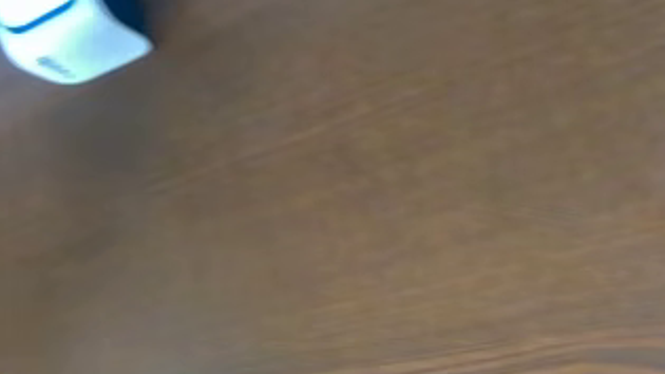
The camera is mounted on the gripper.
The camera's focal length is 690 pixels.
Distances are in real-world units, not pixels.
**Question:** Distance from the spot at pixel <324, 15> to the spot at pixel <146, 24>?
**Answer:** I'd say 0.143 meters.

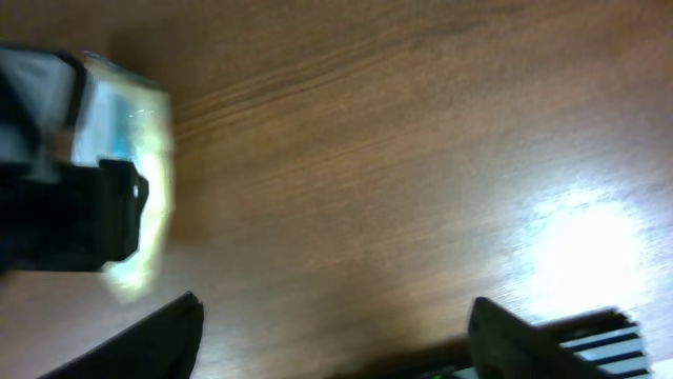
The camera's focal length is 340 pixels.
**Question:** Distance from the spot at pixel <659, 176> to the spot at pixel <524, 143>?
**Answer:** I'd say 0.127 meters.

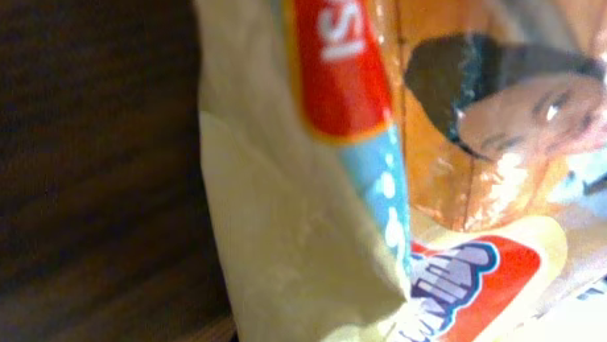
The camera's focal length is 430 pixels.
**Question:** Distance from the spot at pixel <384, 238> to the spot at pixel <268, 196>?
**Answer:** I'd say 0.021 meters.

